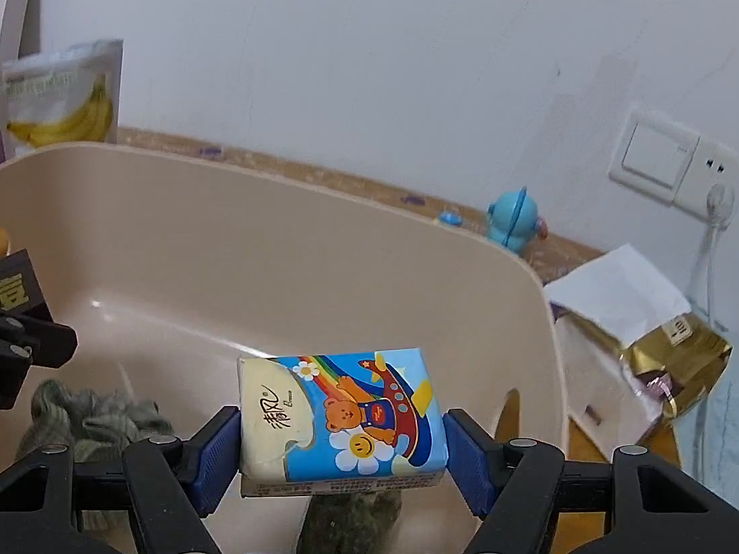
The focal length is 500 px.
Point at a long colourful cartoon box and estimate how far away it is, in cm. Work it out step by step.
Pixel: (355, 420)
Edges: (242, 428), (441, 417)
Size in pixels = √((441 - 242)² + (428 - 417)²) = 199 px
True size ≈ 5.6 cm
Depth = focal length · true size / size in pixels = 500 · 5.6 / 199 = 14.1 cm
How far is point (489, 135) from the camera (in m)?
0.514
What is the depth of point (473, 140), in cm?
52.2
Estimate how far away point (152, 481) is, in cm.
7.8
